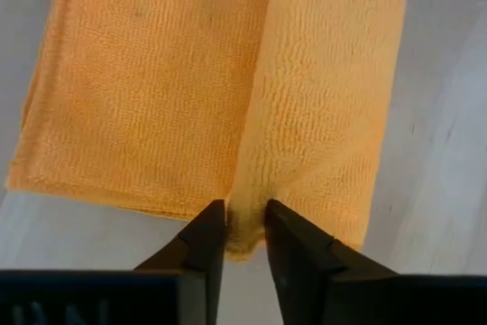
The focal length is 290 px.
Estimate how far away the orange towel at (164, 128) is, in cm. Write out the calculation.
Actual span ≈ 15.6 cm
Opposite edges: (22, 128), (383, 128)
Span in pixels = 383 - 22 = 361 px
Depth = focal length · actual span / span in pixels = 290 · 15.6 / 361 = 12.5 cm
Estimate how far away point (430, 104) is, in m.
0.168
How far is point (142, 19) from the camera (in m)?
0.132
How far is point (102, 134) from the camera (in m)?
0.125
